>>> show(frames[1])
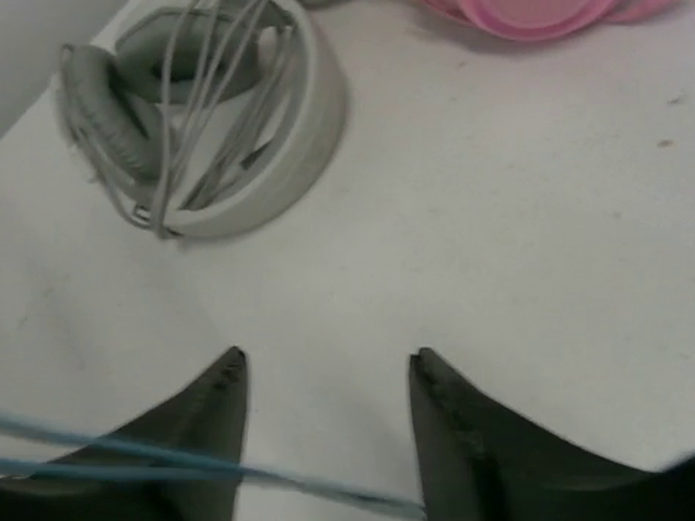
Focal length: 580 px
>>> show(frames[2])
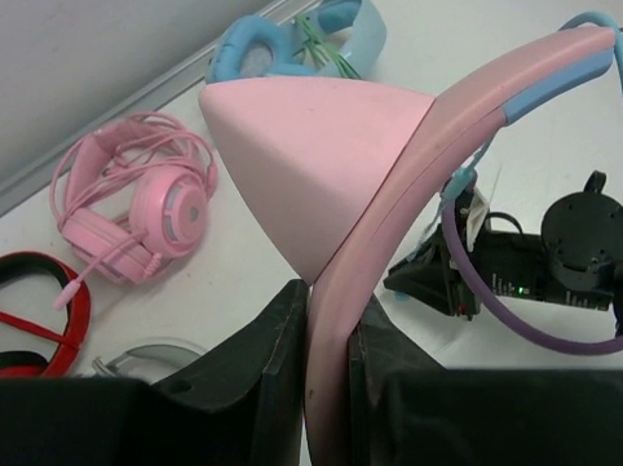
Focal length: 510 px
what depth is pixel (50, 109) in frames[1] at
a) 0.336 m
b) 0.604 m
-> b)
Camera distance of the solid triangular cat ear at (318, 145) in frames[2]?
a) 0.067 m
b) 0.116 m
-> b)
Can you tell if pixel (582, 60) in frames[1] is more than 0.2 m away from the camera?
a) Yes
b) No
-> a)
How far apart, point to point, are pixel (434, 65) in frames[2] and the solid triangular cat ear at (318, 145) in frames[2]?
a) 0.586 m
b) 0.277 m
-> a)
